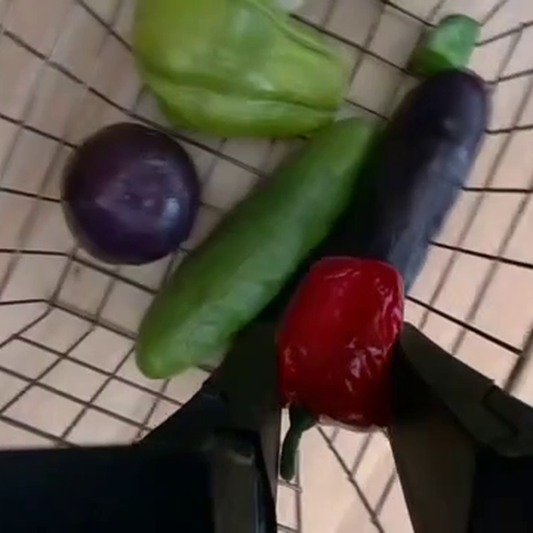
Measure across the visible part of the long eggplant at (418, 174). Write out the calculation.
Physical size ~ 4.1 cm
Opposite edges: (373, 151), (457, 194)
Apparent size = sqrt((457 - 373)**2 + (194 - 151)**2) = 94 px
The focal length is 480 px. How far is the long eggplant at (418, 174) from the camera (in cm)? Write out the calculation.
Distance from the camera = focal length * physical size / apparent size = 480 * 4.1 / 94 = 20.9 cm
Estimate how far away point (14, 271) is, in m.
0.27
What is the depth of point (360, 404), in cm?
8.6
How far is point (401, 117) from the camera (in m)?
0.21
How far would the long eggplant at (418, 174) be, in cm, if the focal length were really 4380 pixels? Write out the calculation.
Distance from the camera = focal length * physical size / apparent size = 4380 * 4.1 / 94 = 191.0 cm
